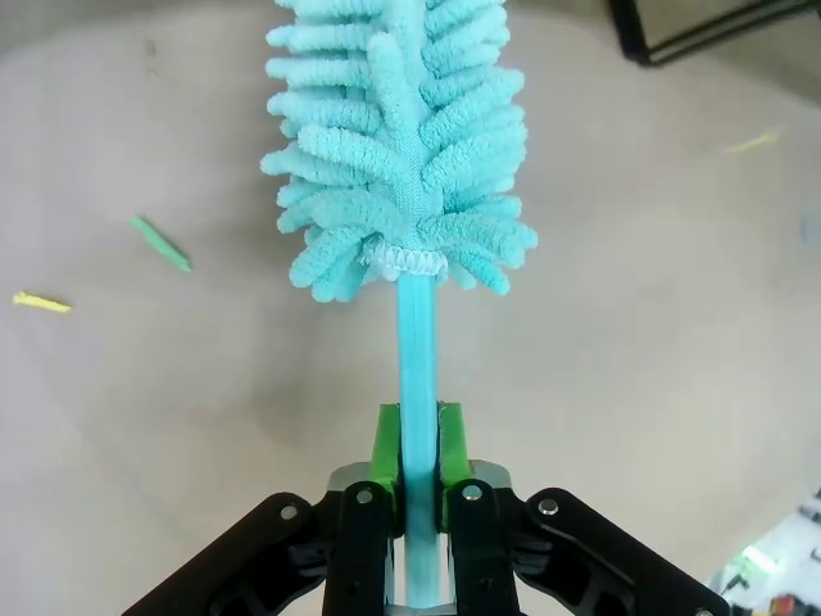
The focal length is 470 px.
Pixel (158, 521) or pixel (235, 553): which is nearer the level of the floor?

pixel (158, 521)

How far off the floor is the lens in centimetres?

20.1

